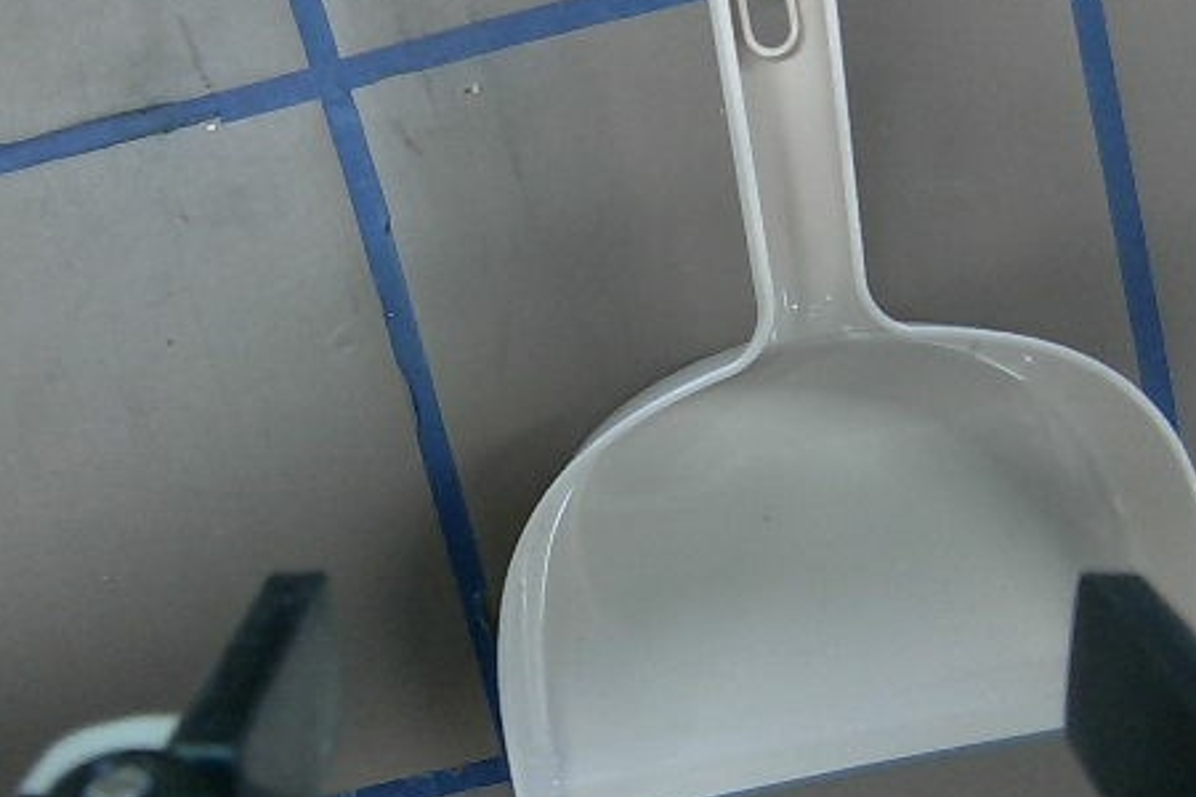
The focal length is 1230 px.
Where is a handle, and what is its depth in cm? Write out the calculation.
Pixel: (780, 54)
Opposite edges: (726, 105), (842, 90)
Apparent size = √((842 - 726)² + (105 - 90)²) = 117 px
Physical size ≈ 3.8 cm
Distance = focal length · physical size / apparent size = 1230 · 3.8 / 117 = 39.9 cm
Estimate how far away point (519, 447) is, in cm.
40.4
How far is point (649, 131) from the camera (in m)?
0.40
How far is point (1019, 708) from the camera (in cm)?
41.4
